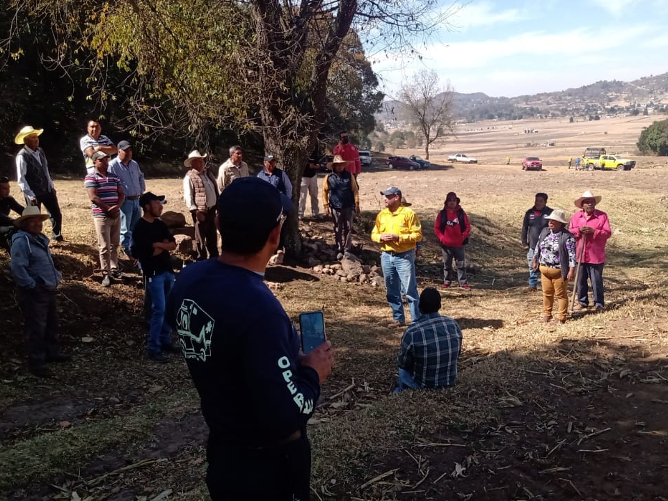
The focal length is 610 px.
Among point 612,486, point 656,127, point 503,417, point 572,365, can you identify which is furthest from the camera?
point 656,127

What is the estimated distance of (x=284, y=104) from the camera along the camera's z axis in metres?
10.9

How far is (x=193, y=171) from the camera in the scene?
9.54 metres

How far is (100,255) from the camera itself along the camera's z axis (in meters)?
8.73

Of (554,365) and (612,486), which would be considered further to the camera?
(554,365)

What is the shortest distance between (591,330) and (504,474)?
12.3 feet

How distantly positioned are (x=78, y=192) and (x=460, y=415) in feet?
46.6

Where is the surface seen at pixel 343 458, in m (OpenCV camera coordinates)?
(0.07, 1.47, 4.34)

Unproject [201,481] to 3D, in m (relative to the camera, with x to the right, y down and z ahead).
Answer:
(-0.90, 1.58, 4.20)

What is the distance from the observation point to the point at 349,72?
12.0m

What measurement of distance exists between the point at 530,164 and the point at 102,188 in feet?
135

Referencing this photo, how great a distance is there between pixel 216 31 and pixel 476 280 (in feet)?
23.5

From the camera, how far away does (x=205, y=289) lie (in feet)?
6.78

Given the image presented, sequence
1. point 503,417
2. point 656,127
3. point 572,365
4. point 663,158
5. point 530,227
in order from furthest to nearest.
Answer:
1. point 656,127
2. point 663,158
3. point 530,227
4. point 572,365
5. point 503,417

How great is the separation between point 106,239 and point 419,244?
7.82m

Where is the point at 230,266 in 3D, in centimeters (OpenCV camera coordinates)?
(-35, 6, 210)

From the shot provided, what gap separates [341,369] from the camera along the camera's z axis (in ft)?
23.3

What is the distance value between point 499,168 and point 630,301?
4119 centimetres

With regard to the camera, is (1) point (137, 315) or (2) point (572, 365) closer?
(2) point (572, 365)

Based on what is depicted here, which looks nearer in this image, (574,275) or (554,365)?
(554,365)

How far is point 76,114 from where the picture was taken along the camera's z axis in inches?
906

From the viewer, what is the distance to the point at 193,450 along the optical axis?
495cm

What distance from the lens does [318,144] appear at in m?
11.8
